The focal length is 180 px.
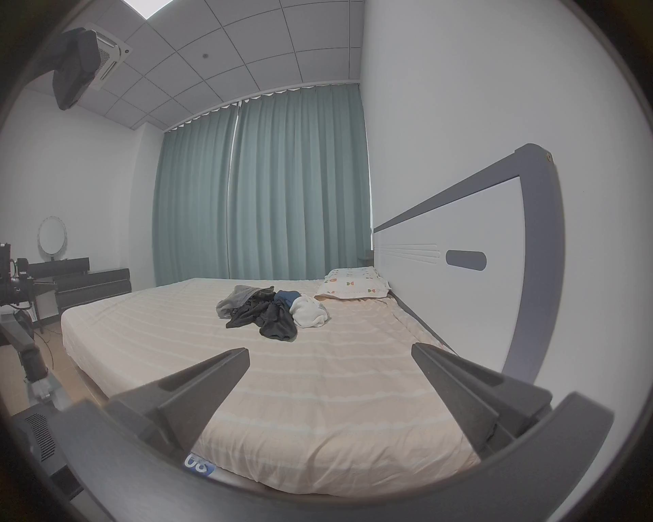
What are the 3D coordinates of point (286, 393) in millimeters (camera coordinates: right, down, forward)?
(-85, 282, 317)

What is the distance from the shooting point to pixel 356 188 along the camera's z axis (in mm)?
1851

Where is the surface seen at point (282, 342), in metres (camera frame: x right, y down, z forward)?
(-0.142, 0.265, 0.535)

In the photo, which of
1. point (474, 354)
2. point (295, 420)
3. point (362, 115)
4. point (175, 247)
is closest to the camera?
point (295, 420)

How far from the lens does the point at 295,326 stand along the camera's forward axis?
2.088 ft

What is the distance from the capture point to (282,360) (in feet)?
1.44

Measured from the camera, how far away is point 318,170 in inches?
72.74

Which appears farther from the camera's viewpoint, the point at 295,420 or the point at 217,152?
the point at 217,152

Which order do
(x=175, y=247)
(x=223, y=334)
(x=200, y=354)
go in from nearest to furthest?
1. (x=200, y=354)
2. (x=223, y=334)
3. (x=175, y=247)

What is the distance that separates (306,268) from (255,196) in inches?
41.55

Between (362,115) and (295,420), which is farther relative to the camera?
(362,115)

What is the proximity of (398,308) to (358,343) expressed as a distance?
0.35 m

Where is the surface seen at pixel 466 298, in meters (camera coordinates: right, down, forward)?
(0.332, 0.088, 0.340)

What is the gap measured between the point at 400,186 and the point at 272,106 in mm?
2228

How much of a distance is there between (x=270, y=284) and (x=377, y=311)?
1.01m

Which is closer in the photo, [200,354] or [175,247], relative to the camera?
[200,354]

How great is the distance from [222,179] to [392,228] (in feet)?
7.06

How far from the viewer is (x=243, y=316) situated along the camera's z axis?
68.4cm

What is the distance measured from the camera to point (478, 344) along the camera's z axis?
0.922ft

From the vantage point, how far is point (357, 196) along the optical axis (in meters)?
1.86

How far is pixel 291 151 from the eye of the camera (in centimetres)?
185.1

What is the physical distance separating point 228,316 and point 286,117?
2360 millimetres

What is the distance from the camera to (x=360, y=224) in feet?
6.22
